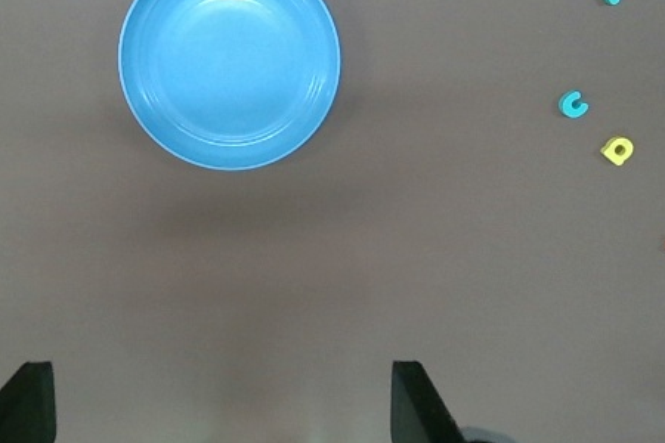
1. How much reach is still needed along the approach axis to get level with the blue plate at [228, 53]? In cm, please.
37.2 centimetres
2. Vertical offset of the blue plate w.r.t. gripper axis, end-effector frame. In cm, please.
12.4 centimetres up
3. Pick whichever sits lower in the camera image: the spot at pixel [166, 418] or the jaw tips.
the spot at pixel [166, 418]
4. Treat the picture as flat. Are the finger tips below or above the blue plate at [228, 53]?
below
